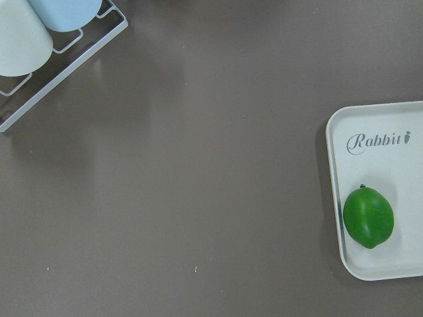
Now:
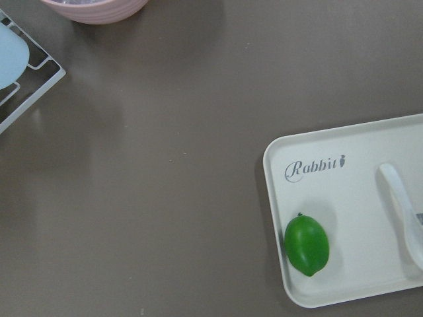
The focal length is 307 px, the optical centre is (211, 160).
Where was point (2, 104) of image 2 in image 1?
[64, 50]
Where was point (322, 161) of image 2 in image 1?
[386, 136]
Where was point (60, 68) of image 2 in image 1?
[123, 19]
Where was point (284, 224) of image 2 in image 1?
[343, 196]
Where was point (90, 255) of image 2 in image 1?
[145, 210]
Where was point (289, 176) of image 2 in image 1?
[351, 148]
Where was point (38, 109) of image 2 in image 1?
[99, 60]
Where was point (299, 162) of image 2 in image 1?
[362, 134]
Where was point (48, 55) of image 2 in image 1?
[113, 5]
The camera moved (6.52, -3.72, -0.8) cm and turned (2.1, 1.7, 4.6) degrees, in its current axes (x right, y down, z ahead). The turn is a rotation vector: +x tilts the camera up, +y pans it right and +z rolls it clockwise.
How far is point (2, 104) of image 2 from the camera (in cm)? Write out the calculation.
In image 1: (64, 50)
Lens distortion: small
With the camera's turn undone = (64, 50) rotated by (-2.1, -1.7, -4.6) degrees = (46, 73)
Parallax in x = 46 - 2 = 44 px
Pixels from centre = 46 - 211 = -165 px
Depth = (focal length × move right - pixels from centre × move ahead) / parallax = (307 × 6.52 - (-165) × (-0.8)) / 44 = (2001.64 - 132) / 44 = 1869.64 / 44 = 42.5 cm
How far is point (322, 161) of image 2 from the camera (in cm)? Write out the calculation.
In image 1: (386, 136)
Lens distortion: small
With the camera's turn undone = (386, 136) rotated by (-2.1, -1.7, -4.6) degrees = (372, 134)
Parallax in x = 372 - 322 = 50 px
Pixels from centre = 372 - 211 = 161 px
Depth = (focal length × move right - pixels from centre × move ahead) / parallax = (307 × 6.52 - 161 × (-0.8)) / 50 = (2001.64 - (-128.8)) / 50 = 2130.44 / 50 = 42.6 cm
